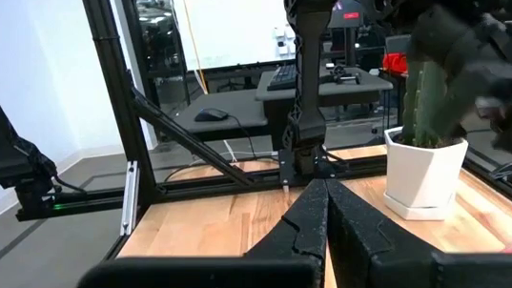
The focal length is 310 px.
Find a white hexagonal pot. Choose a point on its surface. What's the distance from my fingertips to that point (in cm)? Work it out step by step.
Where the fingertips would meet: at (328, 191), depth ~ 10.9 cm
White hexagonal pot: at (423, 170), depth ~ 51.9 cm
Forward = object depth - fingertip depth = 51.9 - 10.9 = 41.0 cm
Right of the fingertips ~ 19.9 cm
Down from the fingertips ~ 3.4 cm
Straight-line distance = sqrt(forward**2 + right**2 + down**2) = sqrt(41.0**2 + 19.9**2 + 3.4**2) = 45.7 cm
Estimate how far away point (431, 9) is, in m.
0.280
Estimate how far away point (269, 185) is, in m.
0.725
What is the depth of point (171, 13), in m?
3.393
